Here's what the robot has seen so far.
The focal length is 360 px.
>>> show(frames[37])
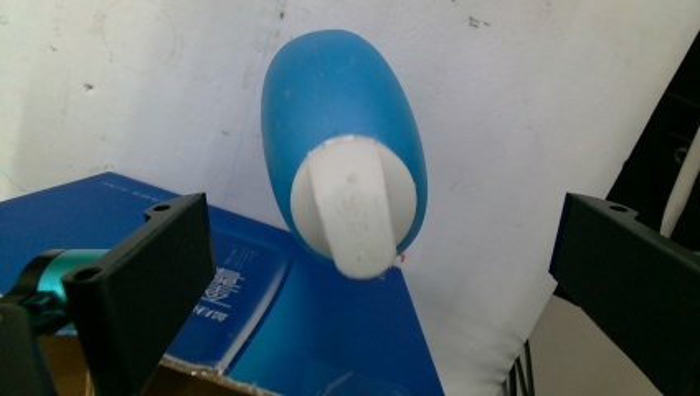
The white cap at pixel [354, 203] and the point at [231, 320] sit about 11.2 centimetres from each other.
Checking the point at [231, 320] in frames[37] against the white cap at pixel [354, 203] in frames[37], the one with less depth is the white cap at pixel [354, 203] in frames[37].
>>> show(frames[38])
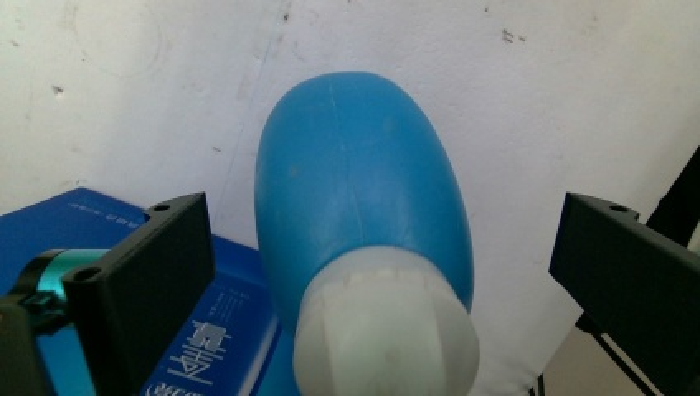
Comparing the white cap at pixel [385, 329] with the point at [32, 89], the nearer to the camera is the white cap at pixel [385, 329].
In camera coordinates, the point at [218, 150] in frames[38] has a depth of 23.7 centimetres.
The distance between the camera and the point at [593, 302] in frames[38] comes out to 8.6 centimetres.
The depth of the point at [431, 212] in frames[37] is 29.5 centimetres.
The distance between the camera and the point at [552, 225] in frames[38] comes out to 26.4 centimetres.
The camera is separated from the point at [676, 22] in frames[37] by 26.3 centimetres.
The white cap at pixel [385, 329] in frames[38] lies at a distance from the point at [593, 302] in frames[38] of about 6.1 centimetres.
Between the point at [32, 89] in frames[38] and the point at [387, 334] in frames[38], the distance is 27.7 centimetres.
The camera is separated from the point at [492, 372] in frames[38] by 30.2 centimetres.
